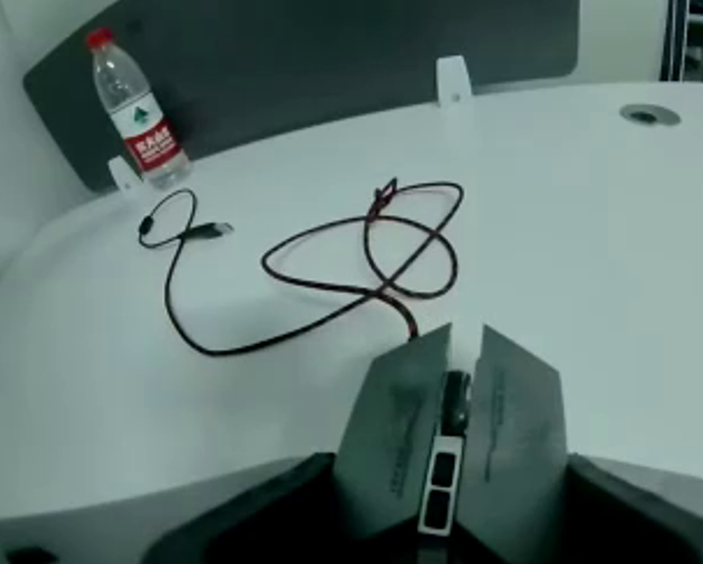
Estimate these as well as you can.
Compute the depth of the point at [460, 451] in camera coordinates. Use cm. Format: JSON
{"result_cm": 9.0}
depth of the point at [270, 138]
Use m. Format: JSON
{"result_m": 0.478}
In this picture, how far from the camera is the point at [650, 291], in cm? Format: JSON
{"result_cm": 14.2}
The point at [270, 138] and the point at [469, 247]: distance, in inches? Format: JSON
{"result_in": 14.7}
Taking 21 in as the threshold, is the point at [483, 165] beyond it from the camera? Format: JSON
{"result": false}
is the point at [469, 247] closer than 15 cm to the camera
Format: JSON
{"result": false}
